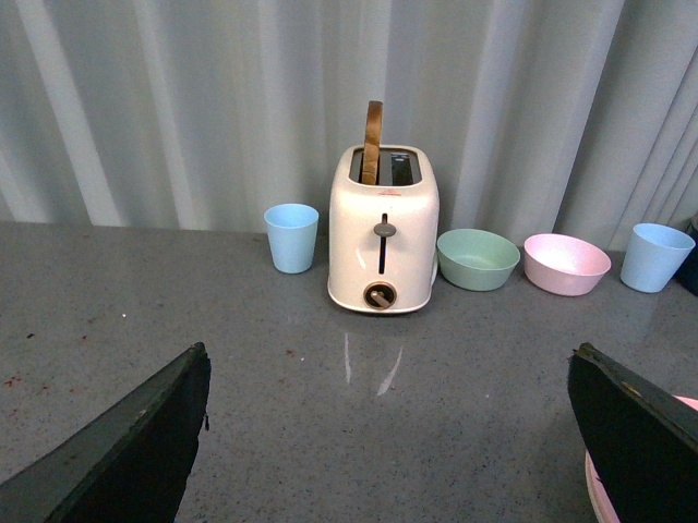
Which one would be too big for the other's tight-fitting case, the light blue cup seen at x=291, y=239 or the cream toaster?
the cream toaster

Scanned at equal distance, which of the cream toaster or the light blue cup would fill fewer pixels of a time-of-flight sensor's image?
the light blue cup

